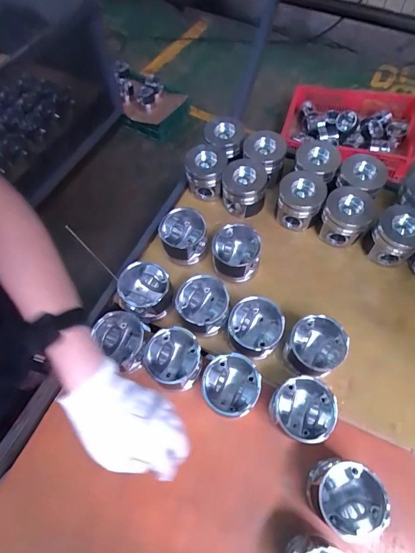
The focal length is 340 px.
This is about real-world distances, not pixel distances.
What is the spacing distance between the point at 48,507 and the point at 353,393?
54.3 cm

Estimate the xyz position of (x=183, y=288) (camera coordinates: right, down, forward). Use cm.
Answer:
(-4.3, 2.1, 62.0)

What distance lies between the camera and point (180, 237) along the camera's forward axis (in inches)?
28.24

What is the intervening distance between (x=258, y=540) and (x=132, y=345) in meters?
0.352

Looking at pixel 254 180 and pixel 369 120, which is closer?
pixel 254 180

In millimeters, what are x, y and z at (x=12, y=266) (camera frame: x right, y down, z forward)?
(-204, -10, 357)

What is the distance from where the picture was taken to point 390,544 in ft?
1.696

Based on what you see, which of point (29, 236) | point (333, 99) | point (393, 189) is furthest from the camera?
point (333, 99)

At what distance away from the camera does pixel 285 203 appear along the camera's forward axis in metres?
0.700

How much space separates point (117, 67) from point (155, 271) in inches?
61.83

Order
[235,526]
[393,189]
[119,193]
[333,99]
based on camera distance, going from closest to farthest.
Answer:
[235,526], [393,189], [119,193], [333,99]

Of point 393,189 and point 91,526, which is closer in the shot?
point 91,526

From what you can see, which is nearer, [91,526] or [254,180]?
[91,526]

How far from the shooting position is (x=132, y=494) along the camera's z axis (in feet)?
1.803

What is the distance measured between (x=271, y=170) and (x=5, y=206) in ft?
1.845

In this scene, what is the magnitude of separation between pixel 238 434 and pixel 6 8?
165.0cm

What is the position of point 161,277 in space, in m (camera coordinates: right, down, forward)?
(-0.086, 0.002, 0.638)

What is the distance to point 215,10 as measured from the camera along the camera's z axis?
2174 mm

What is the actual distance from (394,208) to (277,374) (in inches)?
15.64

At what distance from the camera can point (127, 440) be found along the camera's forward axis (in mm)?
370

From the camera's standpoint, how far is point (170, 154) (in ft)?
5.573

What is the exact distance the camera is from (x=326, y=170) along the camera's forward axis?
2.343ft

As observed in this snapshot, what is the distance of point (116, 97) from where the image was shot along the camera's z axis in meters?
1.564
